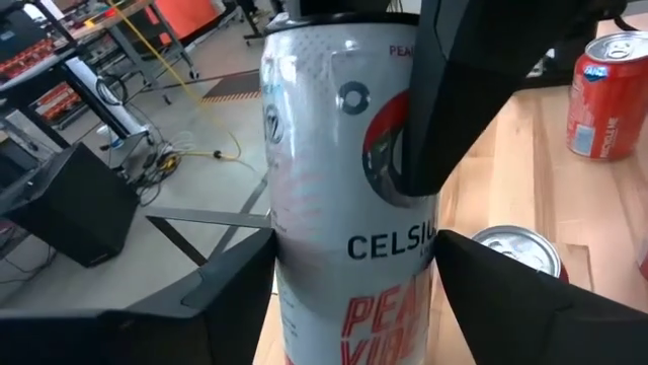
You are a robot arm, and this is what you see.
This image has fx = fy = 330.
For someone looking through this camera's viewfinder, is the red can at [609, 97] on their right or left?
A: left B: right
Answer: B
Viewing the camera frame correctly, on which side of the gripper is the red can at [609, 97], left or right?
A: left B: right
Answer: B
